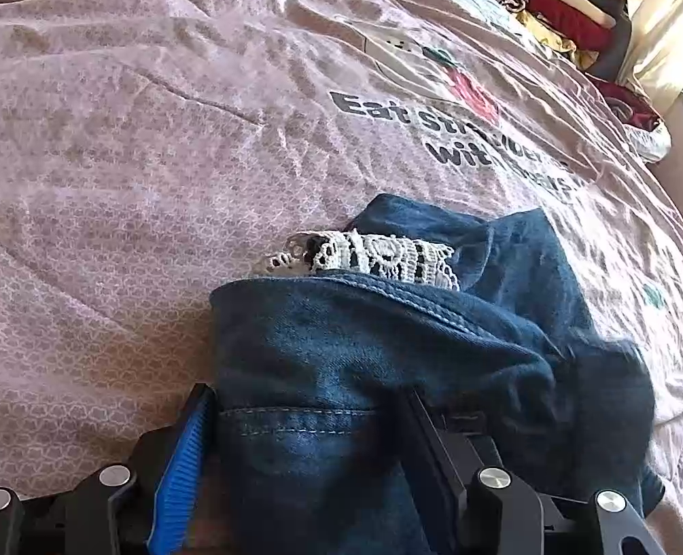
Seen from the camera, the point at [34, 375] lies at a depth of 10.0 cm.
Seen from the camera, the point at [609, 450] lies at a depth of 10.7 cm.
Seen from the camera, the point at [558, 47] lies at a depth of 142.7 cm.
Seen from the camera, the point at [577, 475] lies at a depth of 10.6 cm.
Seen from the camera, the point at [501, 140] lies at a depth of 30.4 cm.
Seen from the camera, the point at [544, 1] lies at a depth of 131.5 cm.
